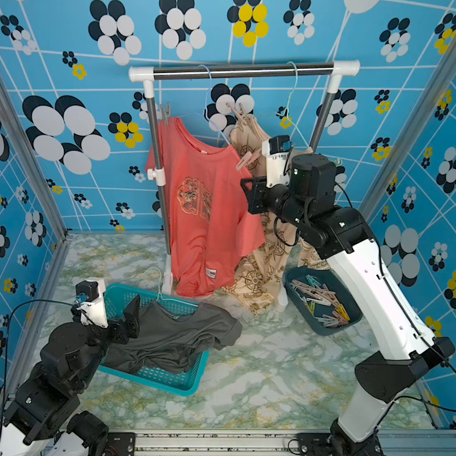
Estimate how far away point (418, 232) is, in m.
0.928
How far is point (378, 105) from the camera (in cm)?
88.2
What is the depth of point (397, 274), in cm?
99.6
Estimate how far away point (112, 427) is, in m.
0.789
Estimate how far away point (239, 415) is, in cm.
80.4
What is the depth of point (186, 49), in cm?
78.8
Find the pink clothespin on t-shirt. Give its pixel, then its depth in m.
(243, 116), 0.821 m
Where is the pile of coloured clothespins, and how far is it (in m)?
(319, 300), 1.015 m
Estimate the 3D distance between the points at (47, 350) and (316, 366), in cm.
74.9
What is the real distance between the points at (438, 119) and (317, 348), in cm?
72.8
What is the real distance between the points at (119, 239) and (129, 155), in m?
0.344
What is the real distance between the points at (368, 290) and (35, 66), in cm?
94.7
